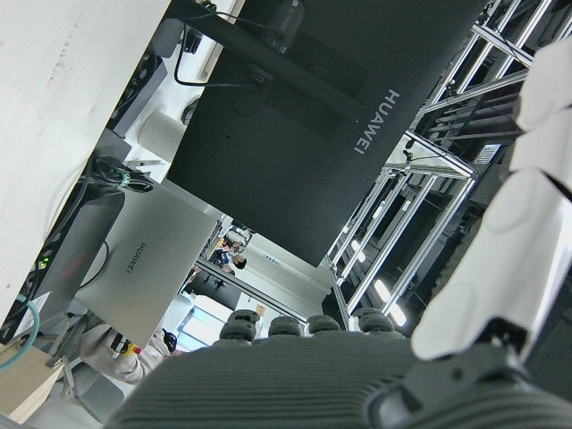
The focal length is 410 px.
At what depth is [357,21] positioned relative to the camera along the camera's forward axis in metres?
0.617

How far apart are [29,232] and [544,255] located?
0.492 meters

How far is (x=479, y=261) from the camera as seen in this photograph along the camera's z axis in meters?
0.094

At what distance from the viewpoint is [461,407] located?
86 mm

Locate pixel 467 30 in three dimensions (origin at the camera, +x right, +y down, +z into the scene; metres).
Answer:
(0.262, -0.271, 0.598)

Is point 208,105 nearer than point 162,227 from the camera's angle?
Yes

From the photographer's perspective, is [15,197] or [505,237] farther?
[15,197]

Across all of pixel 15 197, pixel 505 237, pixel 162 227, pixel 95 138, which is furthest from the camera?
pixel 162 227

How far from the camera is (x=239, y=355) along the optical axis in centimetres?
11.4

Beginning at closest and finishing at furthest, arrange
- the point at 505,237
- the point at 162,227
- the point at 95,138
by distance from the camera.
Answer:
1. the point at 505,237
2. the point at 95,138
3. the point at 162,227

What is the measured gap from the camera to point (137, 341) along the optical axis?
2.796 ft

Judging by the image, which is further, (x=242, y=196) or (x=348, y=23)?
(x=242, y=196)

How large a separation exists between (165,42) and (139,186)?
23.4 centimetres

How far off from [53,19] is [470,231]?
33.4cm

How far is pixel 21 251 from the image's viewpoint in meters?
0.453

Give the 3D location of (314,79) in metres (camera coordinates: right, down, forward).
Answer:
(0.037, -0.192, 0.575)

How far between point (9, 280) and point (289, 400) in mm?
480

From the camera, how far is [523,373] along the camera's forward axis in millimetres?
83

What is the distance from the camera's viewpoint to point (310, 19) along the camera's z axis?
62.8 centimetres

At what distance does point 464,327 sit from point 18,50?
336mm

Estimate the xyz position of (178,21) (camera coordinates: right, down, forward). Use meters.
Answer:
(-0.173, -0.312, 0.659)

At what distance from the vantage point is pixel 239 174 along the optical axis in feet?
2.336

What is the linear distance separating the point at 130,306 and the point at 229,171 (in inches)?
14.72
